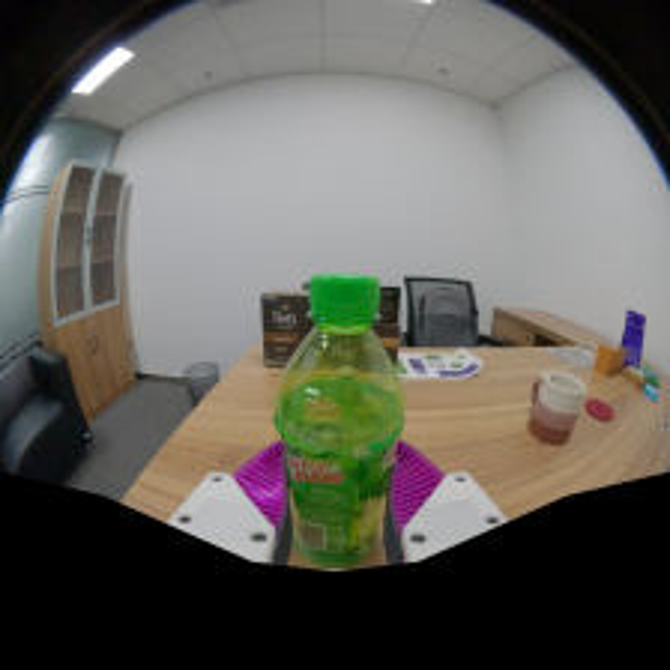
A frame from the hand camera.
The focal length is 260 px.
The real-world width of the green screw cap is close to 1.7cm.
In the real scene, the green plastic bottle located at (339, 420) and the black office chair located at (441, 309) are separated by 126.2cm, point to point.
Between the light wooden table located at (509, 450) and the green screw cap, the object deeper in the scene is the light wooden table.
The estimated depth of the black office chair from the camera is 122.7cm.
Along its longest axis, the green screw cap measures 2.5cm.
